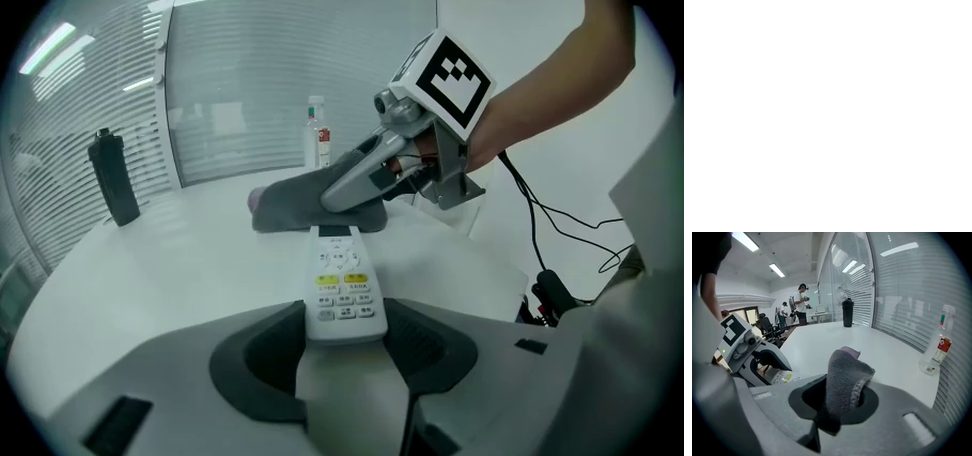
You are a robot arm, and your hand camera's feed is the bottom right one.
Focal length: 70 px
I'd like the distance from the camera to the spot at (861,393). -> 0.064 meters.
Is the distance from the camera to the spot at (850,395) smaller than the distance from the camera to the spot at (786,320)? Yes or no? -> Yes.
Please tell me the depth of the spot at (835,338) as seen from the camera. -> 0.335 meters.
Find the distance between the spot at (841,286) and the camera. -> 0.780 meters.
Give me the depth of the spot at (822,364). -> 0.185 meters.
